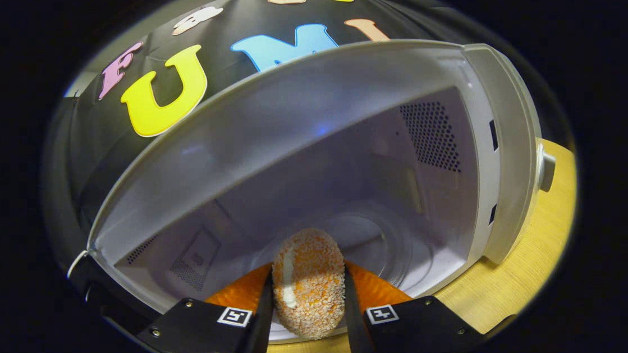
Question: what depth is the food at (308, 289) at
I need it in millimetres. No need to be exact.
Answer: 88 mm

Question: Length of the straight line joining the food at (308, 289) and the spot at (340, 267) (millimetres)? No need to be exact.
Answer: 28 mm

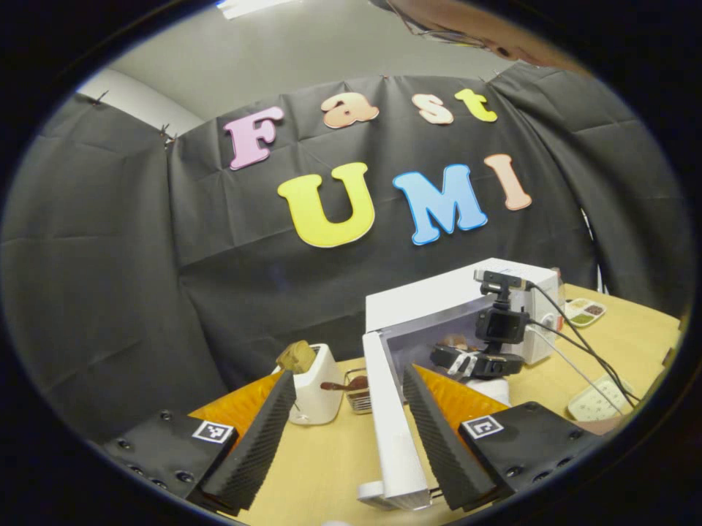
Question: what depth is the white toaster at (314, 383) at
I need it in millimetres. No need to be exact.
Answer: 444 mm

Question: Length of the straight line joining the spot at (493, 173) and the white toaster at (314, 383) (millimetres)? No need to be exact.
Answer: 1140 mm

